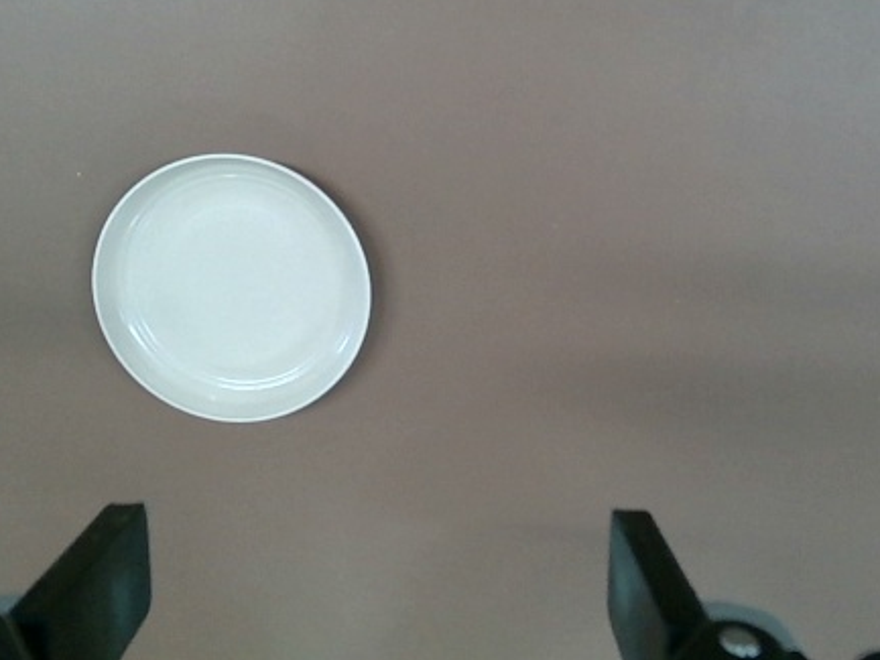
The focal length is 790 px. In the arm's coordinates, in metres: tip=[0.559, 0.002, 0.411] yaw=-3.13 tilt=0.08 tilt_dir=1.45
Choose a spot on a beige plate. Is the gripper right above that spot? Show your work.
Beige plate: pixel (232, 287)
Spot straight below the gripper: (423, 211)
Error right in the picture ≈ -0.142 m
Error up in the picture ≈ -0.055 m
Picture right, in the arm's axes = (cos(yaw), sin(yaw)) = (cos(-3.13), sin(-3.13)) = (-1.000, -0.012)
Picture up, in the arm's axes = (-sin(yaw), cos(yaw)) = (0.012, -1.000)
Move = error right * picture right + error up * picture up = -0.142 * (-1.000, -0.012) + (-0.055) * (0.012, -1.000) = (0.141, 0.057) m
New position = tip + move = (0.559, 0.002) + (0.141, 0.057) = (0.700, 0.059) m
Length of the move = sqrt(0.141^2 + 0.057^2) = 0.152 m
Lined up (within 0.02 m)? 0.152 >= 0.02, so no
